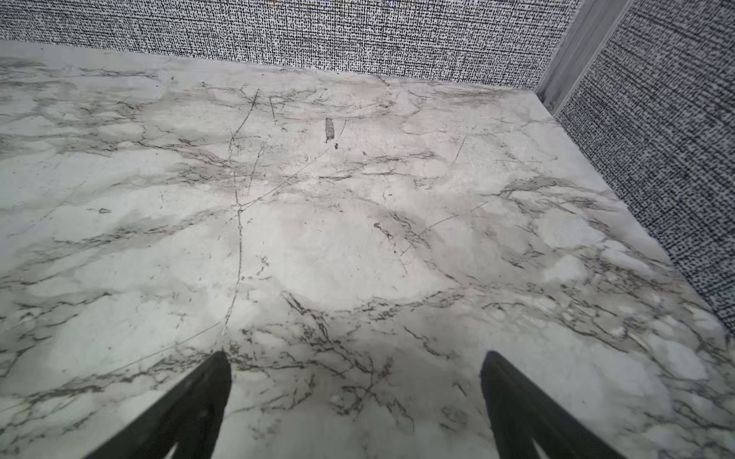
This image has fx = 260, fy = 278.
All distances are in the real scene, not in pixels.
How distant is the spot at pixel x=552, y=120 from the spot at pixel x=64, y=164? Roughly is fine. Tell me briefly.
Roughly 524 mm in a straight line.
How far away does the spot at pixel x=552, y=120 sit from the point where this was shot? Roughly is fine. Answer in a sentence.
The depth is 329 mm.
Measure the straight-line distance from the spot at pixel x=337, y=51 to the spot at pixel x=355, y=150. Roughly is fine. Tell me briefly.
~228 mm
